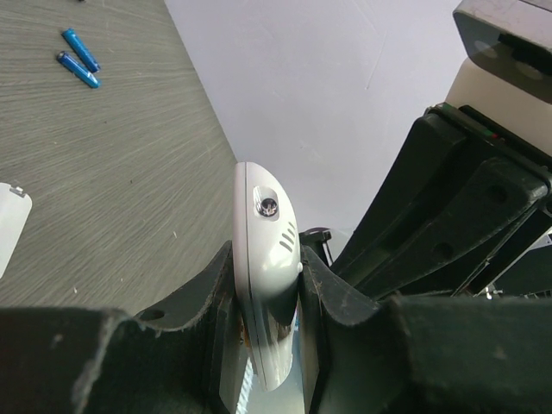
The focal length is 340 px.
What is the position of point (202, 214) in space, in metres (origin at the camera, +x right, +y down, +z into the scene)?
(-0.107, 0.008, 0.486)

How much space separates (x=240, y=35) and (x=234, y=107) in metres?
0.14

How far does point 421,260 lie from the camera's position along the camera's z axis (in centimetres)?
15.0

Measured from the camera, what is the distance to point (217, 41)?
674 millimetres

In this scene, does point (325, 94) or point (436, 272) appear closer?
point (436, 272)

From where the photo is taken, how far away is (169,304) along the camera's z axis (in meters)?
0.08

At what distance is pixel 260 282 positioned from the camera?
96mm

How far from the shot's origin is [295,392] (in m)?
0.57

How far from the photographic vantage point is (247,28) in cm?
66.2

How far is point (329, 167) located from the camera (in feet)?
2.49

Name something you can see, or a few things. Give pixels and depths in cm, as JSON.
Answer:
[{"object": "remote", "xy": [266, 250], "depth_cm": 9.5}]

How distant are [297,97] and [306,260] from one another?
638mm

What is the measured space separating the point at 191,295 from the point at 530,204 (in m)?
0.12

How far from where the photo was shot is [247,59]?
2.242ft

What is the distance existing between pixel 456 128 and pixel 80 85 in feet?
1.10

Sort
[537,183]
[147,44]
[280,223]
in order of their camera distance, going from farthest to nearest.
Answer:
1. [147,44]
2. [537,183]
3. [280,223]

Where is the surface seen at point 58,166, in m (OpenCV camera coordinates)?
(-0.176, -0.034, 0.270)

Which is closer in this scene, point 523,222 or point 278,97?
point 523,222
